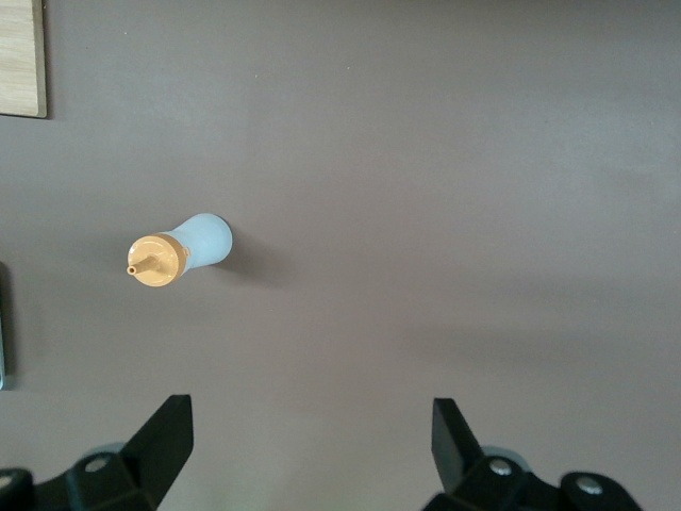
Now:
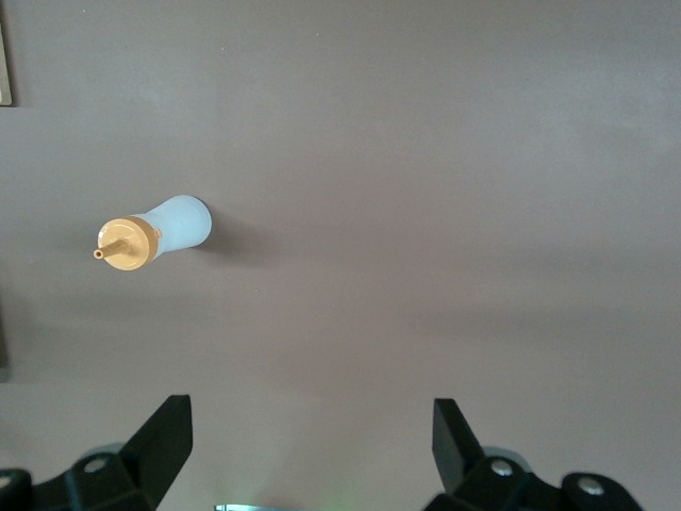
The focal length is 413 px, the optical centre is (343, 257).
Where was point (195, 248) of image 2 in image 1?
[214, 265]
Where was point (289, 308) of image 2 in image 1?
[303, 329]
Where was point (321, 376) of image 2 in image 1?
[330, 398]
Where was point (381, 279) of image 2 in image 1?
[395, 305]
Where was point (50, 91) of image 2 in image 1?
[85, 106]
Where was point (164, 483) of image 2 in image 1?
on the gripper
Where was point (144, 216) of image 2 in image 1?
[173, 234]
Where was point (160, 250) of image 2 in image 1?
[186, 268]
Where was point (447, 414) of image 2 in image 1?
on the gripper
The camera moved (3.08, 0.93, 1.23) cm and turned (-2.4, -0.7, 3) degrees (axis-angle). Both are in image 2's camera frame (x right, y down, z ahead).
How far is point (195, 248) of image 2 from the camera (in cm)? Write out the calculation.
In image 1: (214, 265)
Lens distortion: small
With the camera's turn undone = (214, 265) rotated by (2.4, 0.7, -3) degrees = (220, 254)
Shift in x = 220 - 195 = 25 px
Pixels from centre = 220 - 343 = -123 px
Depth = (focal length * move right - pixels from centre * move ahead) / shift = (413 * 3.08 - (-123) * 1.23) / 25 = (1272.04 - (-151.29)) / 25 = 1423.33 / 25 = 56.9 cm
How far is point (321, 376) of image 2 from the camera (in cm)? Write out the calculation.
In image 1: (330, 398)
Lens distortion: small
With the camera's turn undone = (330, 398) rotated by (2.4, 0.7, -3) degrees = (342, 379)
Shift in x = 342 - 321 = 21 px
Pixels from centre = 342 - 343 = -1 px
Depth = (focal length * move right - pixels from centre * move ahead) / shift = (413 * 3.08 - (-1) * 1.23) / 21 = (1272.04 - (-1.23)) / 21 = 1273.27 / 21 = 60.6 cm
